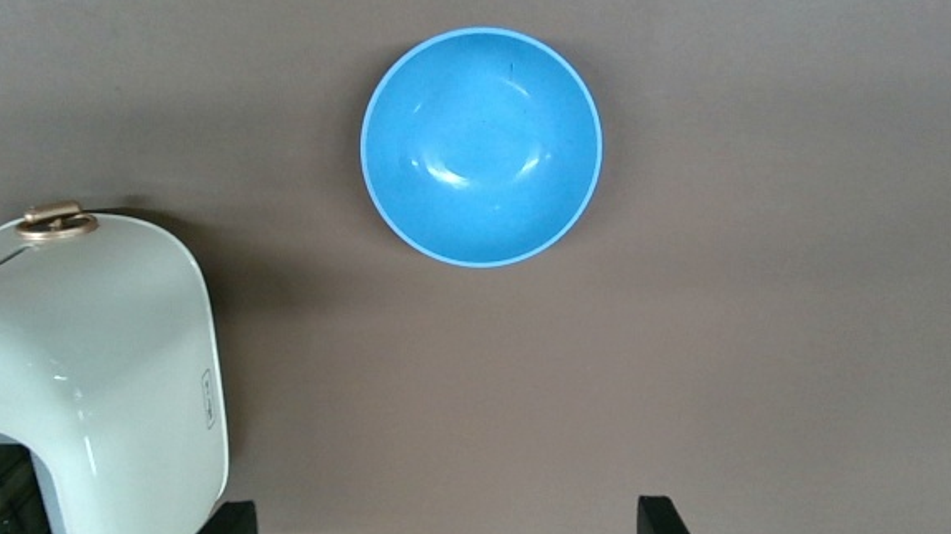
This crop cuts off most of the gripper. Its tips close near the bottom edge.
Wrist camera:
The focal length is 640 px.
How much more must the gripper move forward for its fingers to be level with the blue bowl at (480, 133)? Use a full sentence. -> The approach depth from the fingertips to the blue bowl is about 9.4 in.
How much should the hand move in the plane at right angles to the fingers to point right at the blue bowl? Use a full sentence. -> The horizontal and vertical correction to target the blue bowl is 0.1 in to the right and 4.9 in up.
